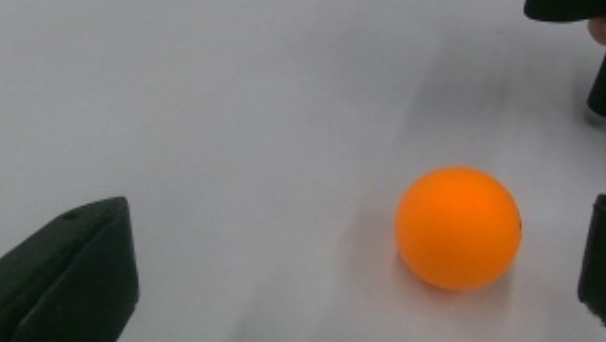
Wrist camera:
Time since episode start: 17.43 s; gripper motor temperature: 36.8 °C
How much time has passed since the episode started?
17.43 seconds have passed since the episode started.

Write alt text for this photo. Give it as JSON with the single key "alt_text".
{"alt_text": "A plain orange ball on a pale grey surface, with dark gripper fingers at the edges of the view"}

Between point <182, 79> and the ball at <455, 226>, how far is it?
6.3 inches

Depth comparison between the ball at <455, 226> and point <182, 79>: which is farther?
Point <182, 79>

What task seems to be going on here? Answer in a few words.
Reaching to grasp a ball

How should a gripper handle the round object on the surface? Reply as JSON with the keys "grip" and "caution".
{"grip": "close gently on opposite sides", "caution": "it may roll away if nudged"}

